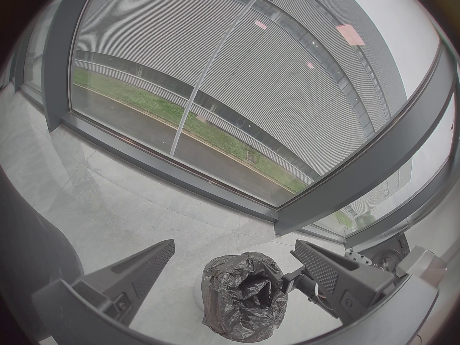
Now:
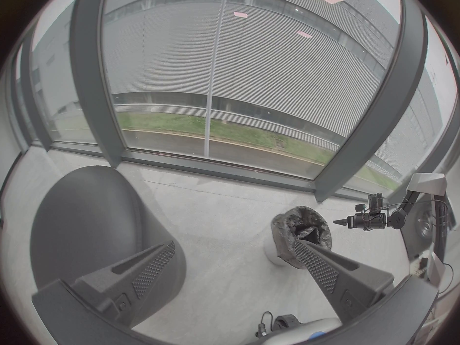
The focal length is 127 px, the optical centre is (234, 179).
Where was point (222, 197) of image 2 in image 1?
[154, 206]
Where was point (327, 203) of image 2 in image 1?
[287, 237]
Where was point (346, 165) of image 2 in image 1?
[322, 203]
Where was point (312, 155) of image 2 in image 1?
[284, 180]
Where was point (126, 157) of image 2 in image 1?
[65, 120]
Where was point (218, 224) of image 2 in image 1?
[136, 244]
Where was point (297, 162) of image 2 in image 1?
[264, 183]
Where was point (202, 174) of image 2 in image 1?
[139, 167]
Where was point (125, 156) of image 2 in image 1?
[65, 118]
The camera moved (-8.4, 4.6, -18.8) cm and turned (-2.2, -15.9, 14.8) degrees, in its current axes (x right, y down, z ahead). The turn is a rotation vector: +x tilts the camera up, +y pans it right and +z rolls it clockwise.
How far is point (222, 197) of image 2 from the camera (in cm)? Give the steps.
Same point in image 1: (154, 206)
Lens distortion: too large to triangulate
Estimated depth ~ 70.2 cm
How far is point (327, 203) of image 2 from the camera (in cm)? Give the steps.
Same point in image 1: (287, 237)
Lens distortion: too large to triangulate
Estimated depth ~ 82.3 cm
